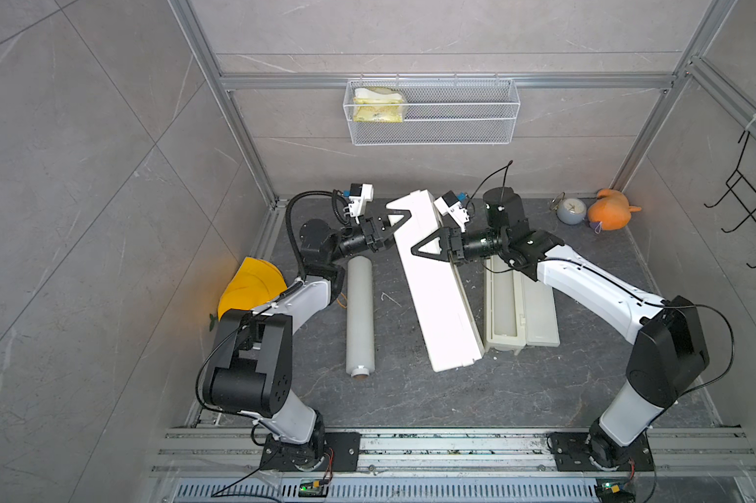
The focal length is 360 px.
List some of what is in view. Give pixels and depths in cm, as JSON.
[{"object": "yellow packet in basket", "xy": [385, 105], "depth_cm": 88.3}, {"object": "white wire mesh basket", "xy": [396, 112], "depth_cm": 87.8}, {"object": "orange plush toy", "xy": [612, 209], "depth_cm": 109.0}]
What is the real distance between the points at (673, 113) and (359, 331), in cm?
102.7
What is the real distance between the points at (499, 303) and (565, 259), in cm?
36.5
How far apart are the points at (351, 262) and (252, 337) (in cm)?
50.3
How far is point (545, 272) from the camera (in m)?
0.587
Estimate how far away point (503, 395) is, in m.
0.826
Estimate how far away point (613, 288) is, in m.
0.519
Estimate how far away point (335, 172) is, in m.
1.192
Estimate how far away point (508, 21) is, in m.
0.832
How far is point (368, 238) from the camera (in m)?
0.695
